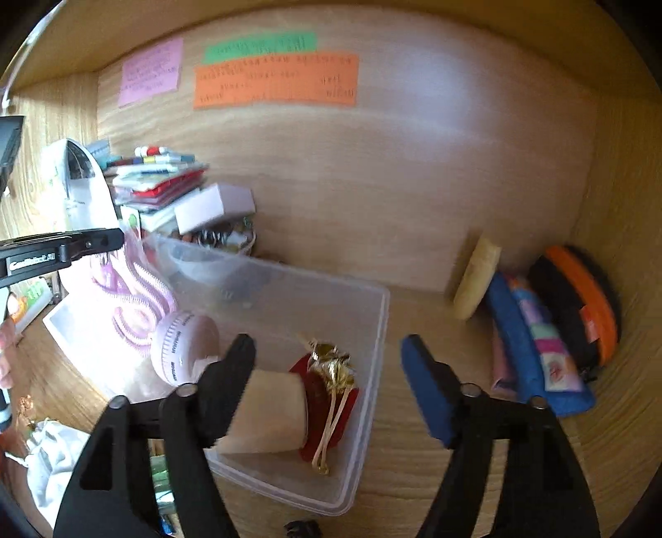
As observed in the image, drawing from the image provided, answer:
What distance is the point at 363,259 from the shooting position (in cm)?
32.4

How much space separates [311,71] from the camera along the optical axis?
0.694 feet

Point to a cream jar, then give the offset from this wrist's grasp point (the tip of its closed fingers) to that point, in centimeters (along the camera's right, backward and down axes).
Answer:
(269, 410), offset (-3.4, 0.2, 3.9)

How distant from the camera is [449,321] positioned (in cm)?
28.2

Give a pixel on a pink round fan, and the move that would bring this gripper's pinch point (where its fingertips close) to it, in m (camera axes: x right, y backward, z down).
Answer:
(182,346), offset (-0.089, -0.003, 0.006)

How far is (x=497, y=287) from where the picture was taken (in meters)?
0.242

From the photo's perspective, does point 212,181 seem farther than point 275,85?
Yes

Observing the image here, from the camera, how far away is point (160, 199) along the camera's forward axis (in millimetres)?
226

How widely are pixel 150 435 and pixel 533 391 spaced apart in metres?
0.242

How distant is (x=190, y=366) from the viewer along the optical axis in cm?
13.3

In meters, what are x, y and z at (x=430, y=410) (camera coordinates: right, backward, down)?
(0.036, -0.076, 0.048)

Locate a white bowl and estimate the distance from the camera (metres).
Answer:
[198,265], 0.243 metres

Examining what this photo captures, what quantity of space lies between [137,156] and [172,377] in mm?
310

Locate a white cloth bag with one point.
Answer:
[53,459]

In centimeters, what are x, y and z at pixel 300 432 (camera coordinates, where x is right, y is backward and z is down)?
(-1.6, -12.6, 9.0)

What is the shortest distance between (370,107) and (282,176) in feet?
0.427

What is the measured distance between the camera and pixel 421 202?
27.2cm

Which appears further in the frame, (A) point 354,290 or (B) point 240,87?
(B) point 240,87

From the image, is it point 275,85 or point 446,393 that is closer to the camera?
point 446,393

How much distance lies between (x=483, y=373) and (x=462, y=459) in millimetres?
221

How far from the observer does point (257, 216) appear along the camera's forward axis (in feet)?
1.047
